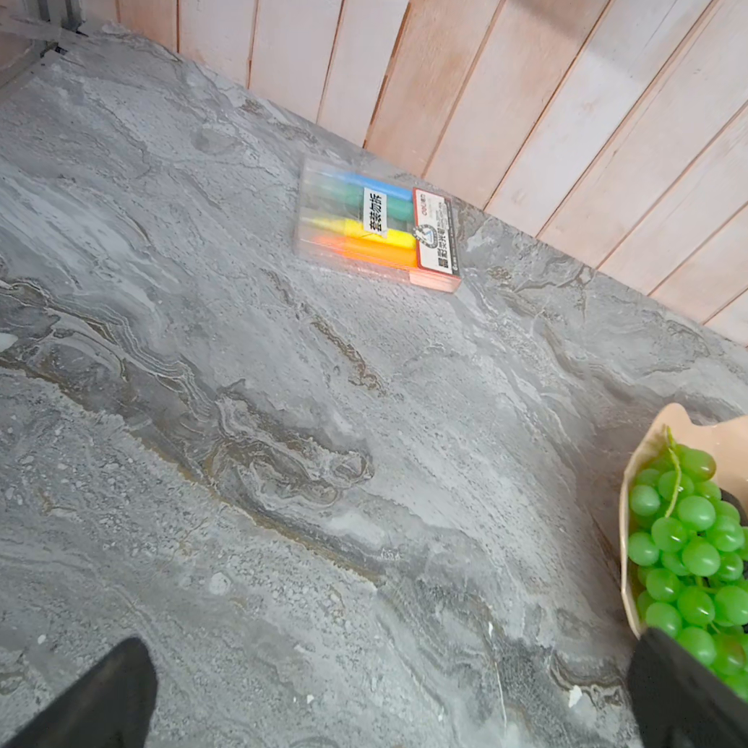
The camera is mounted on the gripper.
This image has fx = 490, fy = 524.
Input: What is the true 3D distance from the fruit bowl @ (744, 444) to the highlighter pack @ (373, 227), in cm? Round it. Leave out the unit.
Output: 32
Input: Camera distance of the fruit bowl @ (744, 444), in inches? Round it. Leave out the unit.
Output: 14
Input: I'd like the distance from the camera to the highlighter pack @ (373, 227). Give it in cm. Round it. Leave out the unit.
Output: 39
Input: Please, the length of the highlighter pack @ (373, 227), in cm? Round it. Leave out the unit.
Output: 13
